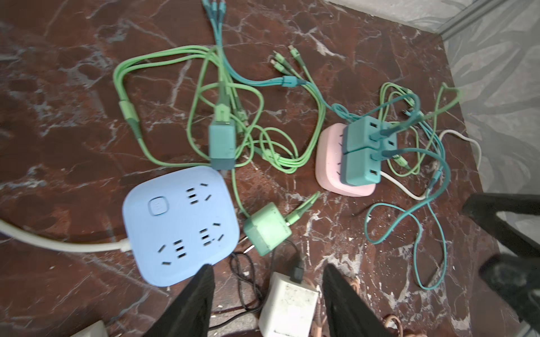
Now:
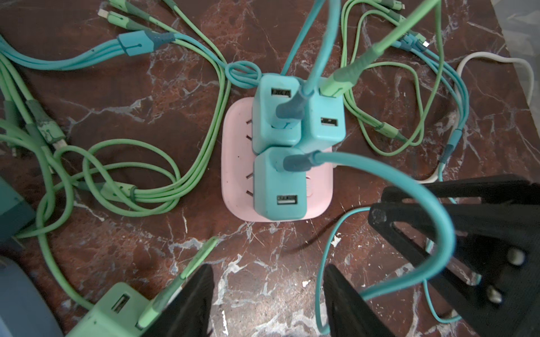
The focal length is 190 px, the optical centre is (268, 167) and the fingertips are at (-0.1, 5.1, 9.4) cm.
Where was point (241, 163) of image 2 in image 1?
[335, 156]
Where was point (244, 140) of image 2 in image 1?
[337, 144]
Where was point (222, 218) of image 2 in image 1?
[312, 186]
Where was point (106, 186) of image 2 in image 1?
[267, 150]
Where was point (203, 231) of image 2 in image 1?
[302, 191]
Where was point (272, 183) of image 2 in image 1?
[367, 163]
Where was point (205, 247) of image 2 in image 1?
[312, 196]
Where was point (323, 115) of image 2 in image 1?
[389, 139]
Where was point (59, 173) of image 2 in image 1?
[249, 137]
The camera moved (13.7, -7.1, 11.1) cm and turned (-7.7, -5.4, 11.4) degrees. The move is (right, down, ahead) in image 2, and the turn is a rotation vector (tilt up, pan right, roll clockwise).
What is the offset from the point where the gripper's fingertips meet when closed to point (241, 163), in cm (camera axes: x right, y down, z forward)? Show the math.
Same point in image 1: (335, 156)
Lens distortion: small
With the camera's turn undone = (335, 156) rotated by (7.7, 5.4, -11.4) degrees = (351, 113)
Disparity in x = 351 - 241 = 110 px
Pixels from centre = 351 - 268 = 83 px
Depth = (focal length · move right - pixels from centre · move ahead) / disparity = (190 · 13.7 - 83 · 11.1) / 110 = (2603 - 921.3) / 110 = 1681.7 / 110 = 15.3 cm
Right of the camera = (x - centre x) · depth / focal length = (241 - 268) · 15.3 / 190 = -2.2 cm
Down from the camera = (y - centre y) · depth / focal length = (163 - 167) · 15.3 / 190 = -0.3 cm
From the fingertips = (right, down, depth) - fingertips = (-2.2, -0.3, 15.3) - (-0.1, 5.1, 9.4) = (-2.1, -5.4, 5.9) cm
Between the fingers? no
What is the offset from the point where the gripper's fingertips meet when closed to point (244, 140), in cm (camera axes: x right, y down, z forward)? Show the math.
Same point in image 1: (337, 144)
Lens distortion: small
With the camera's turn undone = (337, 144) rotated by (7.7, 5.4, -11.4) degrees = (351, 100)
Disparity in x = 351 - 244 = 107 px
Pixels from centre = 351 - 268 = 83 px
Depth = (focal length · move right - pixels from centre · move ahead) / disparity = (190 · 13.7 - 83 · 11.1) / 107 = (2603 - 921.3) / 107 = 1681.7 / 107 = 15.7 cm
Right of the camera = (x - centre x) · depth / focal length = (244 - 268) · 15.7 / 190 = -2.0 cm
Down from the camera = (y - centre y) · depth / focal length = (140 - 167) · 15.7 / 190 = -2.2 cm
From the fingertips = (right, down, depth) - fingertips = (-2.0, -2.2, 15.7) - (-0.1, 5.1, 9.4) = (-1.9, -7.3, 6.3) cm
Between the fingers? no
